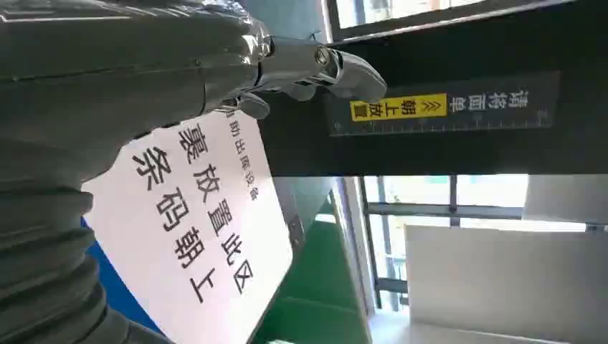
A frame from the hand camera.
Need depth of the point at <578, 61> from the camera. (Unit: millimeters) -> 238 millimeters
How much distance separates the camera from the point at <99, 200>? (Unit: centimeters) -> 19.7 centimeters
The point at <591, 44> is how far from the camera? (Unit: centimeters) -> 23.1 centimeters
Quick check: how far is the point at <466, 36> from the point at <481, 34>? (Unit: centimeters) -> 1.1 centimeters
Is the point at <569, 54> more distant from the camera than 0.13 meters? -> yes
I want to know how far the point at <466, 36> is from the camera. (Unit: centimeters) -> 25.9 centimeters
